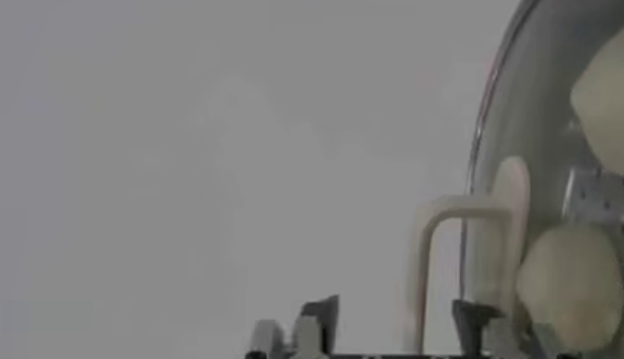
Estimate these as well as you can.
**Question:** What's the range from the camera to the point at column 189, row 23?
**Answer:** 0.511 m

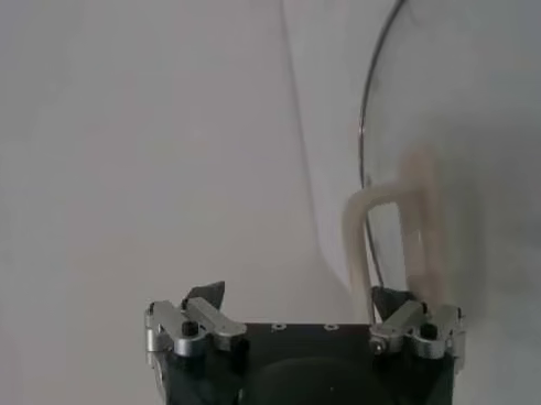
**Question:** What's the range from the camera to the point at column 125, row 66?
**Answer:** 0.480 m

